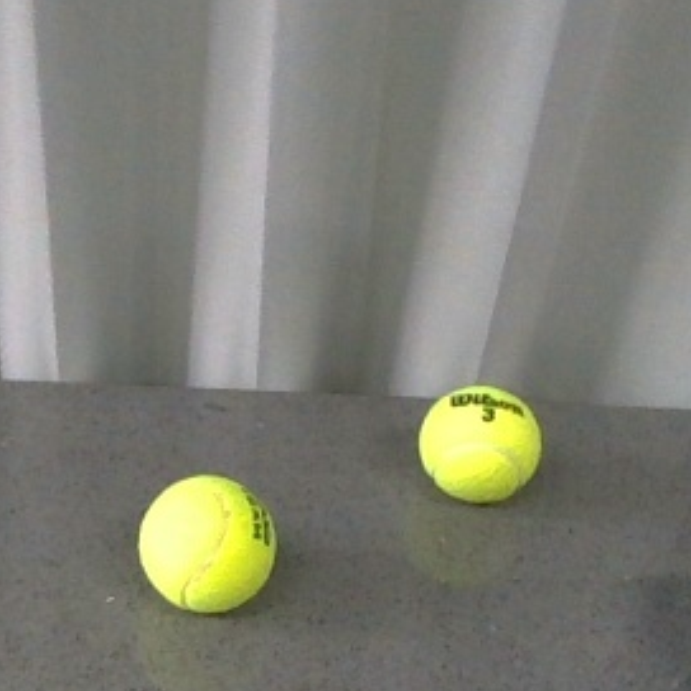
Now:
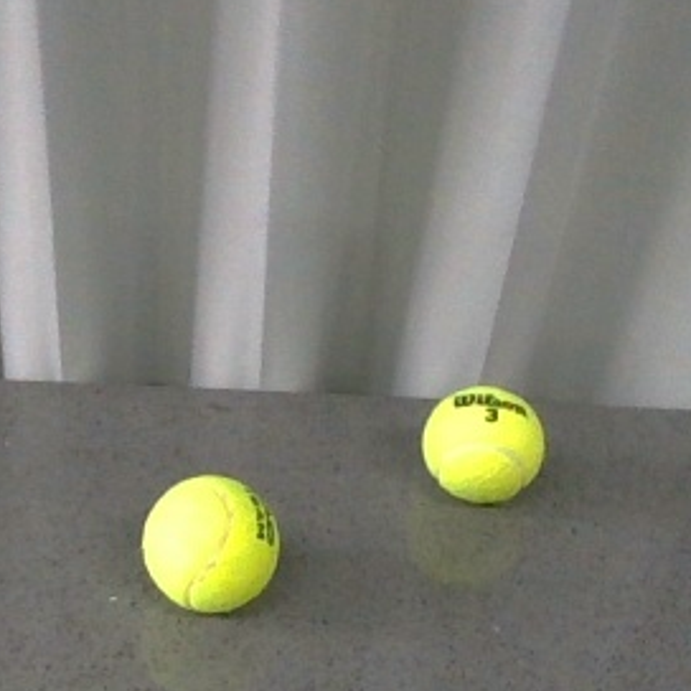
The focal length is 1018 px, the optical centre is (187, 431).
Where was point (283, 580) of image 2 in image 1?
[279, 580]
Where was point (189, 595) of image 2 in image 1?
[185, 595]
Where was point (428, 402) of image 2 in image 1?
[424, 402]
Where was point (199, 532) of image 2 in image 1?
[195, 532]
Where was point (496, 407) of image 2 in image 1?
[492, 407]
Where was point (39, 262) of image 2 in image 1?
[35, 263]
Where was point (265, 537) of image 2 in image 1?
[261, 537]
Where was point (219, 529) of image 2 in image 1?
[216, 529]
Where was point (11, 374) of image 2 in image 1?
[7, 375]
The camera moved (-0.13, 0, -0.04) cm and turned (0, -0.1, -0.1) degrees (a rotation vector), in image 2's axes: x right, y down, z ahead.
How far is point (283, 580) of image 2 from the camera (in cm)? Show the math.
Match in image 1: (279, 580)
Lens distortion: small
Corrected for the turn = (279, 580) rotated by (0, 0.1, 0.1) degrees = (281, 580)
Disparity in x = 281 − 283 = -2 px, too small to triangulate
Estimated depth ≈ 53.3 cm
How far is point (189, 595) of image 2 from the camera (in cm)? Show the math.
Match in image 1: (185, 595)
Lens distortion: small
Corrected for the turn = (185, 595) rotated by (0, 0.1, 0.1) degrees = (186, 595)
Disparity in x = 186 − 189 = -3 px, too small to triangulate
Estimated depth ≈ 48.1 cm
